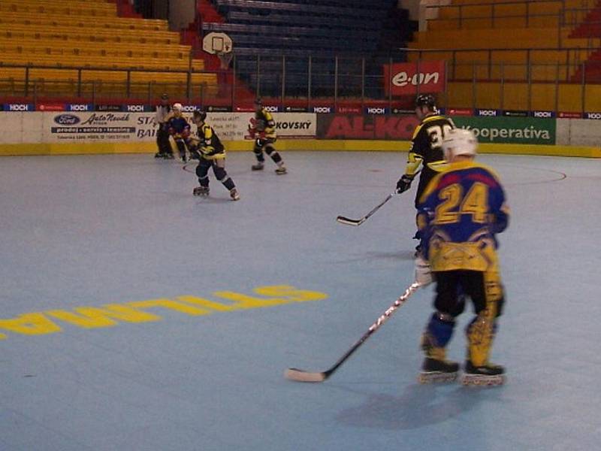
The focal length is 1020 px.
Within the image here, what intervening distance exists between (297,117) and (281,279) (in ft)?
73.0

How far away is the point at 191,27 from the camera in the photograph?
35.1 metres

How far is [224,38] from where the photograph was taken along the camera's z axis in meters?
32.5

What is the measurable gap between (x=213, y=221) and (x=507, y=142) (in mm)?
19192

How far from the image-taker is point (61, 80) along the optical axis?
2797 centimetres

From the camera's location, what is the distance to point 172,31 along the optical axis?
34.5 meters

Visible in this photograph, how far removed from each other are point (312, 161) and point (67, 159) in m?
6.26

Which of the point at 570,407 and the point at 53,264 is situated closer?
the point at 570,407

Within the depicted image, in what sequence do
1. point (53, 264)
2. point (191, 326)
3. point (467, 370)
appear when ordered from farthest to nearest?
point (53, 264) → point (191, 326) → point (467, 370)

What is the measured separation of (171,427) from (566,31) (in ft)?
107

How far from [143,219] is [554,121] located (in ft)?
64.8

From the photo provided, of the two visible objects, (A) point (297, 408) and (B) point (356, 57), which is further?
(B) point (356, 57)

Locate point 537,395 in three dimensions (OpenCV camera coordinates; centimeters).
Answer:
(138, 99, 597)

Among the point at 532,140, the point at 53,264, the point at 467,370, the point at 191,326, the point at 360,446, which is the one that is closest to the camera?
the point at 360,446

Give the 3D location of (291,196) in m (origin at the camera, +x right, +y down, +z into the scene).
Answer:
(-0.15, -0.50, 17.70)

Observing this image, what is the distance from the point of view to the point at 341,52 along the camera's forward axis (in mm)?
36312

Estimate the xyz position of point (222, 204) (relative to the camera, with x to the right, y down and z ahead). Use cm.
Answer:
(-125, -34, 1647)

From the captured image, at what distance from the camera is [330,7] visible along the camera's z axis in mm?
37219

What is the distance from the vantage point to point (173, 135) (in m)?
25.5

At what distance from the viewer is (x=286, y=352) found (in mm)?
6914

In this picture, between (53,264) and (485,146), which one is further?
(485,146)

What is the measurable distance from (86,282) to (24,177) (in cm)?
1163

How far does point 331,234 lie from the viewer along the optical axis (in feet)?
42.8
